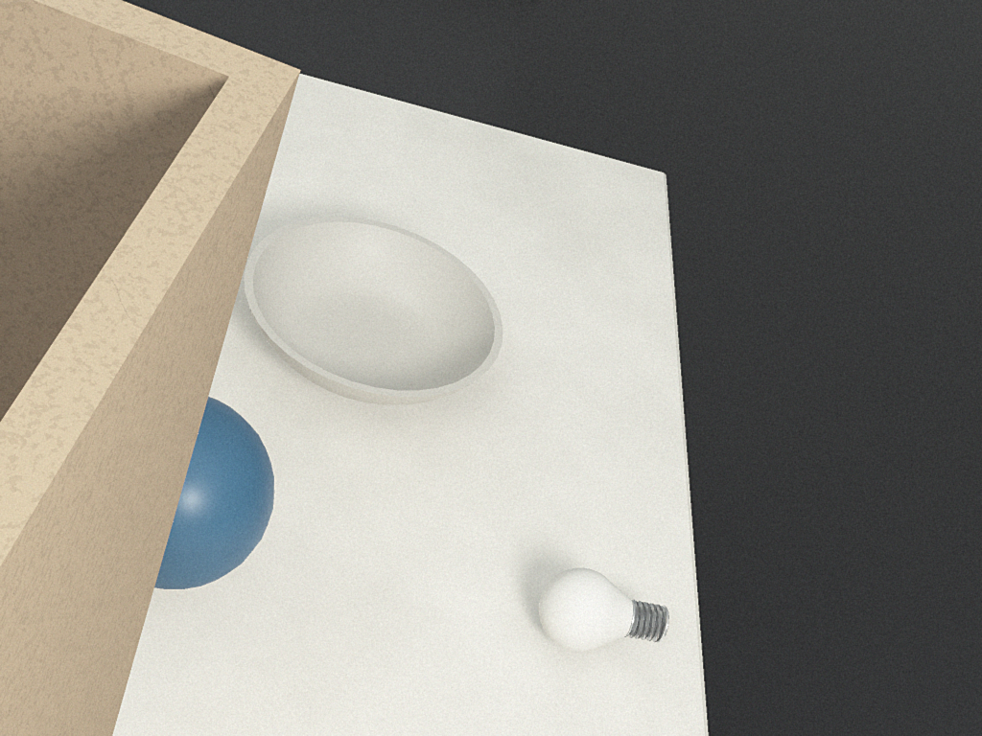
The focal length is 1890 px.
Could you tell me how far apart the bulb at <596, 611> and the spot at <279, 446> really are? Report lengths in millimetres. Format: JSON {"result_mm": 118}
Could you tell me how far apart the bowl at <372, 310> and the spot at <40, 269> really are? Report lengths in millimetres. Format: JSON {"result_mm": 271}
Could you tell me how far apart the spot at <625, 581> and the spot at <276, 289> really are? Report lengths in millimetres. Format: JSON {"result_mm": 156}
Could you tell me how far apart the spot at <839, 322> and the spot at <962, 387> really are? Report lengths in millimetres. Format: JSON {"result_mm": 146}
How far back from the lens is the bowl at <372, 310>? Report lengths in millimetres. Format: JSON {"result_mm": 665}
Guess how far the spot at <962, 387> is from the lens. Report lengths in millimetres. Format: JSON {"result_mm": 2013}
